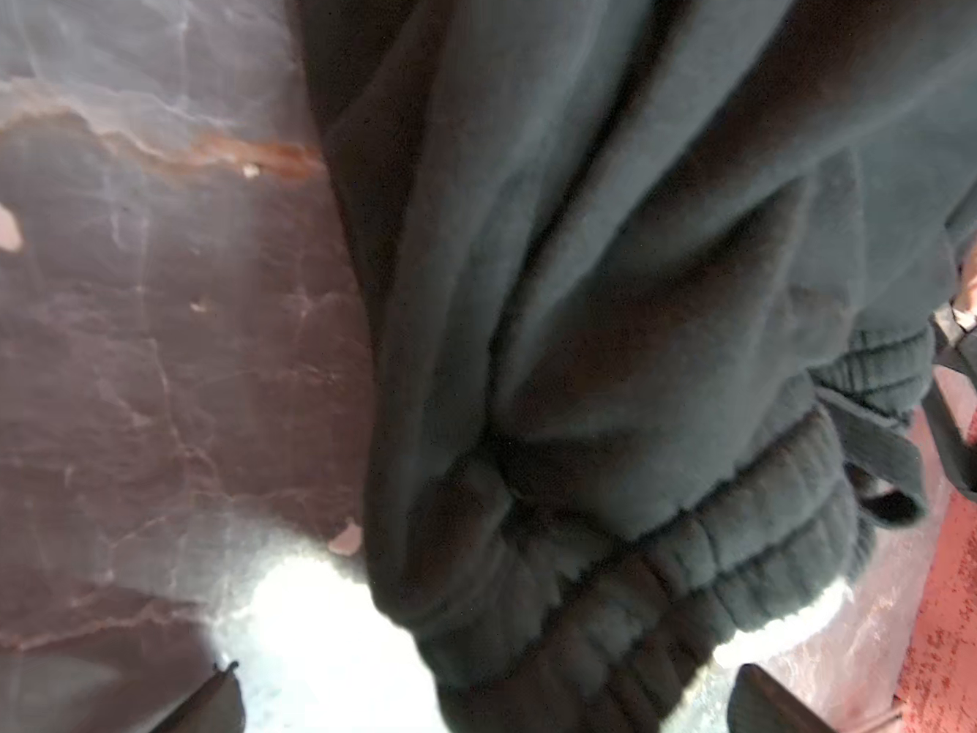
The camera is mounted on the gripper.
the dark fabric at (656, 103) depth along approach from the jaw tips (centimeters): 3.5
the dark fabric at (656, 103) side relative to gripper (left/right): right
Aim at the dark fabric at (656, 103) image vertical direction: up
